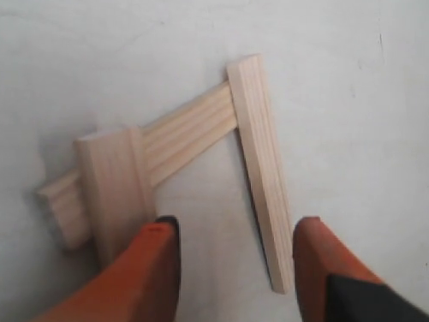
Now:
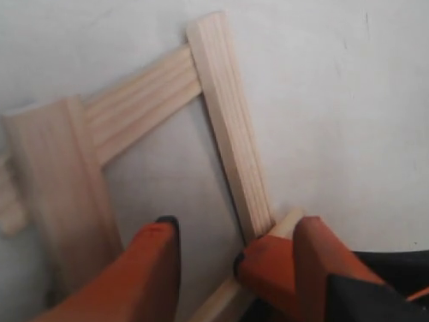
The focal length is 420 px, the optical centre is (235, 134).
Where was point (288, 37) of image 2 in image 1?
[306, 59]
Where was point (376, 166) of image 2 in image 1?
[388, 186]
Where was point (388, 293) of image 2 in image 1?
on the gripper
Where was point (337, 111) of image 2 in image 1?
[351, 132]
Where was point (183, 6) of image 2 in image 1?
[208, 32]
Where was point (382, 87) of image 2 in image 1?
[395, 108]
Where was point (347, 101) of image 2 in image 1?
[361, 122]
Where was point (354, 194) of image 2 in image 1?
[366, 215]
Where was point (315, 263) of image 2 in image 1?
on the gripper
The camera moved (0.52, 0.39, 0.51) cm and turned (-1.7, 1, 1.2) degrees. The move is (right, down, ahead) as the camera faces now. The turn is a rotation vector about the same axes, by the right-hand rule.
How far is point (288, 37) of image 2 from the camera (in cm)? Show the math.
In image 1: (306, 59)
Lens distortion: small
Without the rotation = (306, 59) rotated by (1.7, -1, -1.2) degrees = (297, 45)
Parallax in x = 297 - 288 = 9 px, too small to triangulate
Depth by eye ~ 24.0 cm
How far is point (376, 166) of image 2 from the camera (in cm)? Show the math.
In image 1: (388, 186)
Lens distortion: small
Without the rotation = (388, 186) rotated by (1.7, -1, -1.2) degrees = (380, 170)
Parallax in x = 380 - 376 = 4 px, too small to triangulate
Depth by eye ~ 34.9 cm
